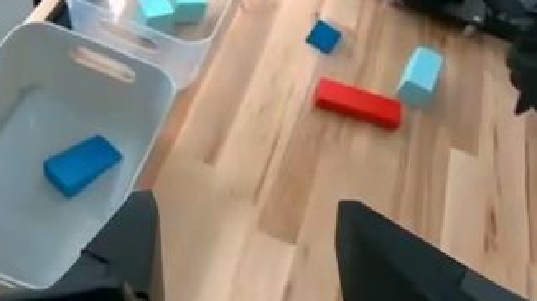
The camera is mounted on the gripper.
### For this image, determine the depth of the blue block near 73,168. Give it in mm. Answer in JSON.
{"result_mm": 431}

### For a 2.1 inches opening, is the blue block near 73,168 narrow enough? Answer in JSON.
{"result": true}

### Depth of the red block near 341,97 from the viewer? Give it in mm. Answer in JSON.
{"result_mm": 546}

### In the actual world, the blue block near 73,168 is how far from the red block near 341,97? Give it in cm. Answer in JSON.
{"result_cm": 27.2}

